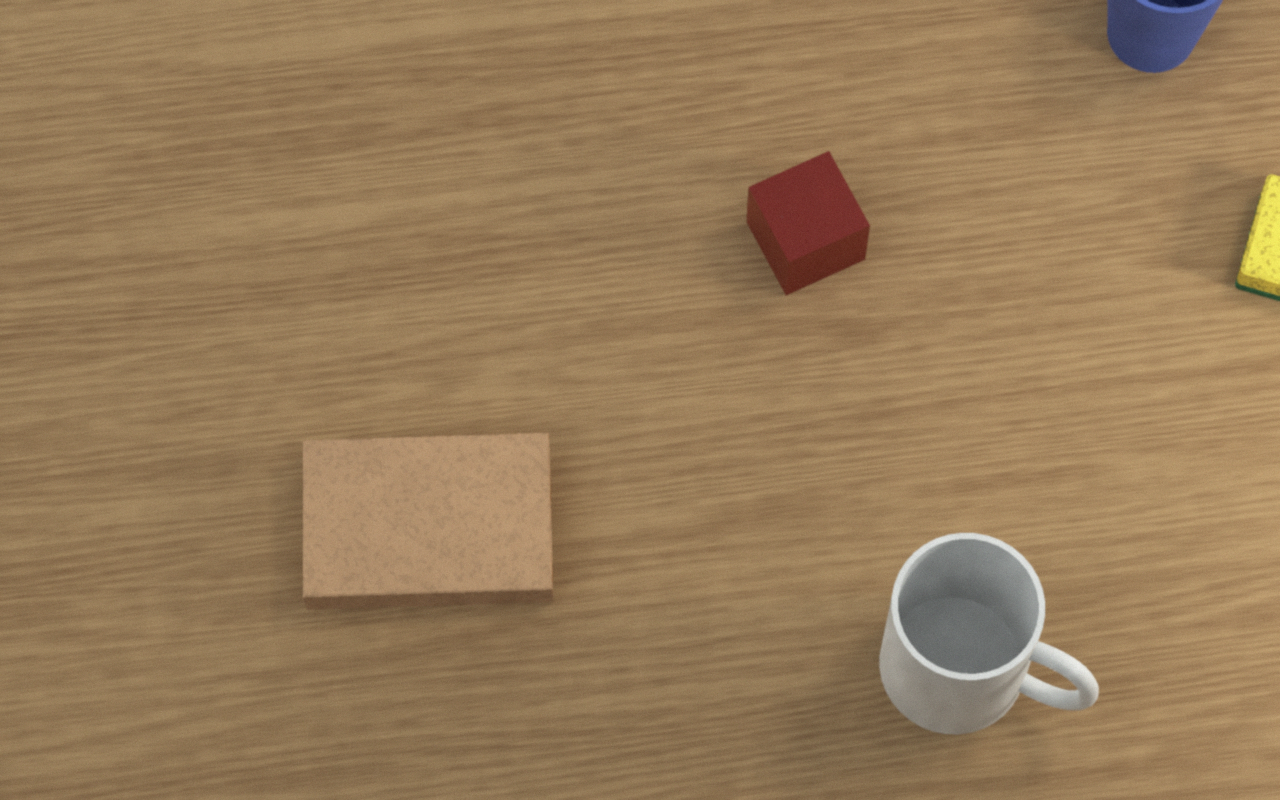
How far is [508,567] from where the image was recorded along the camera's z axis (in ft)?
6.074

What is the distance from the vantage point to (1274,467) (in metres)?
1.893

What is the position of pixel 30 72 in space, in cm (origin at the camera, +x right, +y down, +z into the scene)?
(-32.7, -17.6, 197.2)

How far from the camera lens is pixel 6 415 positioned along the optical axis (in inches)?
75.00

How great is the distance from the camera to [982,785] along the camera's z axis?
1.836m

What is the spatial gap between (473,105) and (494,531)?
0.815ft

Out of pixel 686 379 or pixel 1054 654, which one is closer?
pixel 1054 654

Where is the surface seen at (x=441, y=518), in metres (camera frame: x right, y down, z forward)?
(-0.101, 0.060, 1.860)

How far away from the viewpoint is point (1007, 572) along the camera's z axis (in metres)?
1.798

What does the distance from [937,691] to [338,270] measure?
1.307 ft

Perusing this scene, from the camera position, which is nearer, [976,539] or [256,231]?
[976,539]

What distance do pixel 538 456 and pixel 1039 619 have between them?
0.278 metres

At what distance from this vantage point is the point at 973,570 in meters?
1.820

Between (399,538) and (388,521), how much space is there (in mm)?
11

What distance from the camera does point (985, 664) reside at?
1853 mm

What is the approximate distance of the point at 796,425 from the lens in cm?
190.2
